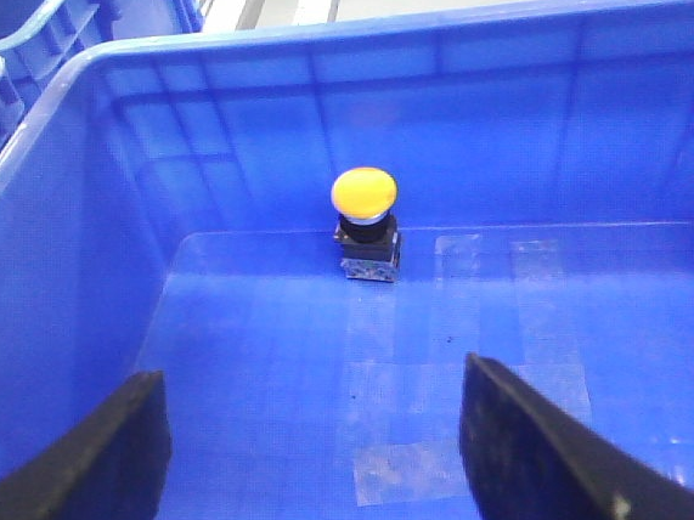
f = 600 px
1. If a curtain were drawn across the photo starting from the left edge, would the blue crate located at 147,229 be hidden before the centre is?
yes
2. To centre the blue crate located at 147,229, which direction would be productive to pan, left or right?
left
